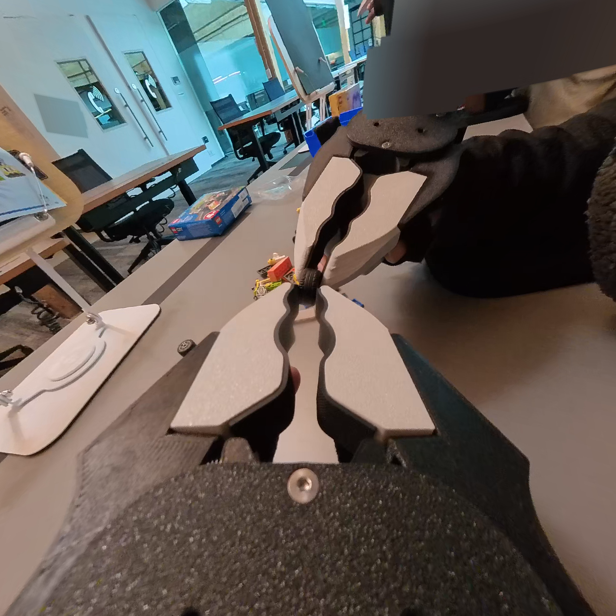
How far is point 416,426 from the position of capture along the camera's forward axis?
0.209 ft

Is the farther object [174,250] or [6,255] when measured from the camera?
[174,250]

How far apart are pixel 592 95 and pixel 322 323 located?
89.7cm

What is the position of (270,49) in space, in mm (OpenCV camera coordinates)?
(-621, -4289, 4295)

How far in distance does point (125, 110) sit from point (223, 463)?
602.4 cm

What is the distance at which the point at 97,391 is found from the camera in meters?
0.313

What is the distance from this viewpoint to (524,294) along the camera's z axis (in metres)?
0.235

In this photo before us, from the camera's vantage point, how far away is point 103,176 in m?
2.279

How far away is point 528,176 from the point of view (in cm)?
21.0

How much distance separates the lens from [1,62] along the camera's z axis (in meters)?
3.054

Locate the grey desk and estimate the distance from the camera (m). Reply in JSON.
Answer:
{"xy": [466, 350], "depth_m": 0.213}

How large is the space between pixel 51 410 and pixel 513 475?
437 mm

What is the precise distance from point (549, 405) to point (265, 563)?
0.691 ft

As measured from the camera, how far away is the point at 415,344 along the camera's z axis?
0.760ft

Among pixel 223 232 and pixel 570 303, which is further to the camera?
pixel 223 232

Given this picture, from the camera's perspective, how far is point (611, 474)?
0.454 feet

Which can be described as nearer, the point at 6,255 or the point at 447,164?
the point at 447,164

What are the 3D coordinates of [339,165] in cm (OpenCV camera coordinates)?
(2.1, -9.5, 17.2)
